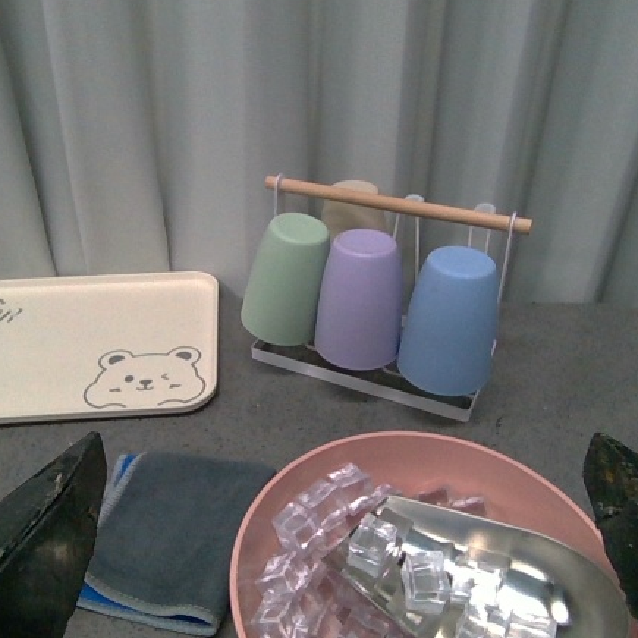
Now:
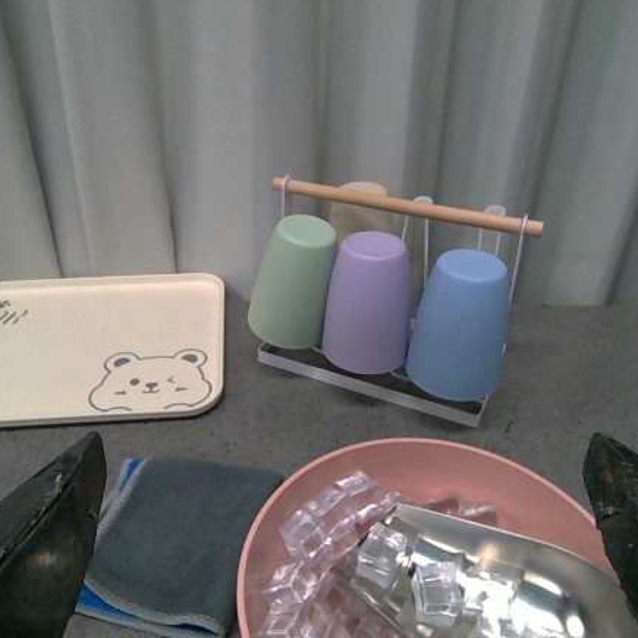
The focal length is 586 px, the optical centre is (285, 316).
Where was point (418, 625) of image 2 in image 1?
[408, 613]
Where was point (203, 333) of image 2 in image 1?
[197, 330]
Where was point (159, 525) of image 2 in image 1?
[153, 519]
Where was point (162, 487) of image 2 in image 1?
[156, 482]
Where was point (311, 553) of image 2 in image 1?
[303, 544]
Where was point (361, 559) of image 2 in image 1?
[352, 549]
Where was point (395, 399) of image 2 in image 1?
[386, 395]
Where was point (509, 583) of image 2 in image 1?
[496, 571]
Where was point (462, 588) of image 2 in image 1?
[451, 576]
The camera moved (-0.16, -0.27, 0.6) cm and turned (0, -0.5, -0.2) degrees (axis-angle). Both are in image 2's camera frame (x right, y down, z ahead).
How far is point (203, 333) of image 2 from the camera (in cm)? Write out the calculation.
Match in image 1: (197, 330)
Lens distortion: small
Corrected for the turn = (197, 330) rotated by (0, 0.5, 0.2) degrees = (202, 330)
Parallax in y = 330 - 333 = -3 px, too small to triangulate
Depth: about 65.2 cm
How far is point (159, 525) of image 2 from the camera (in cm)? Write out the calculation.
Match in image 1: (153, 519)
Lens distortion: small
Corrected for the turn = (153, 519) rotated by (0, 0.5, 0.2) degrees = (158, 518)
Parallax in y = 518 - 525 = -7 px, too small to triangulate
Depth: about 41.9 cm
